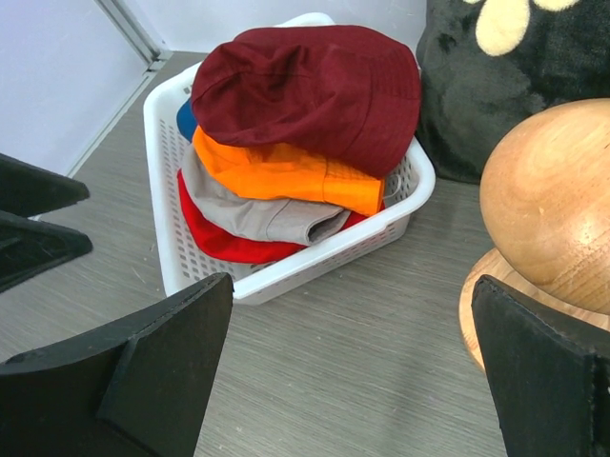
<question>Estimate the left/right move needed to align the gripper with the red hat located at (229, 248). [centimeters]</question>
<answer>Something like 12.3cm to the left.</answer>
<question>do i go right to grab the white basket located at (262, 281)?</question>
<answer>Nope</answer>
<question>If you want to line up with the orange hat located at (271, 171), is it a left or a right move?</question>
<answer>Left!</answer>
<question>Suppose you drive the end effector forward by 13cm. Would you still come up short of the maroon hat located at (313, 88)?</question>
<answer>Yep</answer>
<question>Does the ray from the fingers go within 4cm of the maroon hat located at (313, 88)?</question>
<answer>Nope</answer>
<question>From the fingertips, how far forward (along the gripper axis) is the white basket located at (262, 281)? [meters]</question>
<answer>Roughly 0.113m ahead of the tips.</answer>
